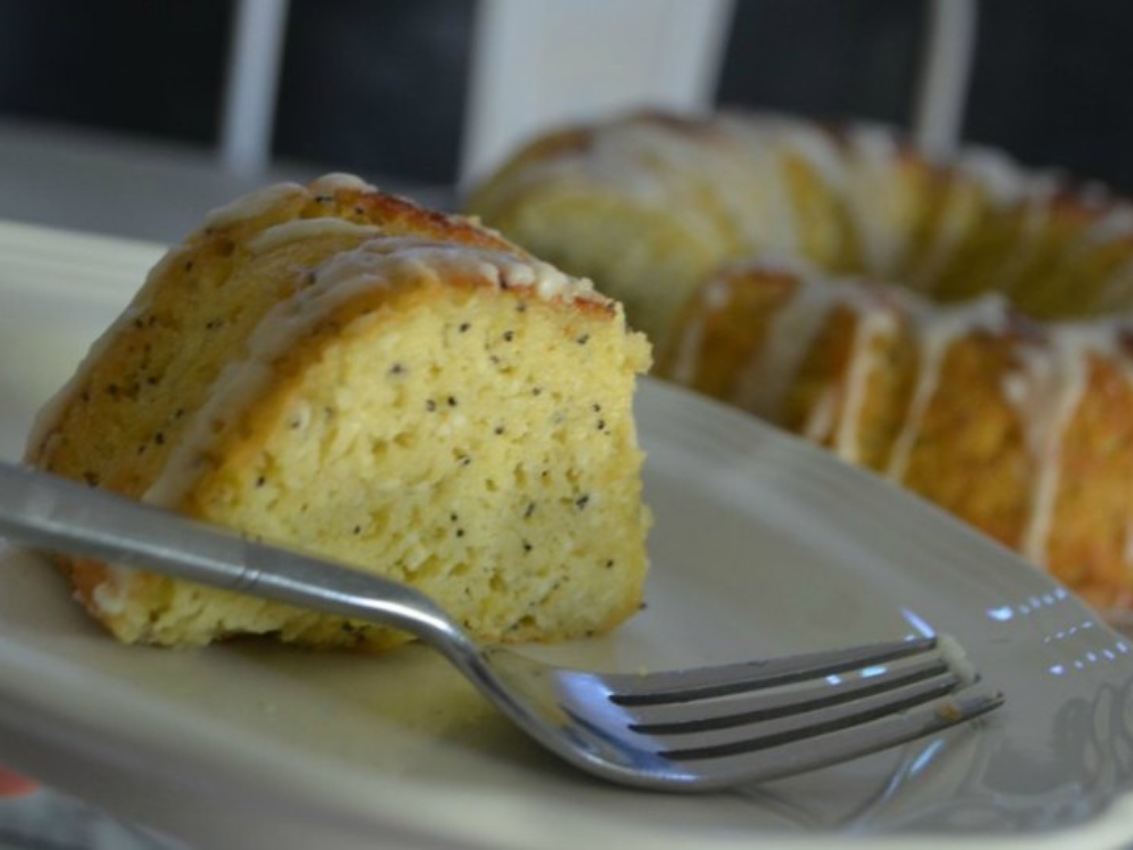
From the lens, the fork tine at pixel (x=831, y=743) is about 12.6 in away.
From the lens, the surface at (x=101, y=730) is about 10.7 in away.
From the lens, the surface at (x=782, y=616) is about 15.2 in away.
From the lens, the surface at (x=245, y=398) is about 13.0 in away.
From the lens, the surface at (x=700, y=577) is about 15.7 in away.
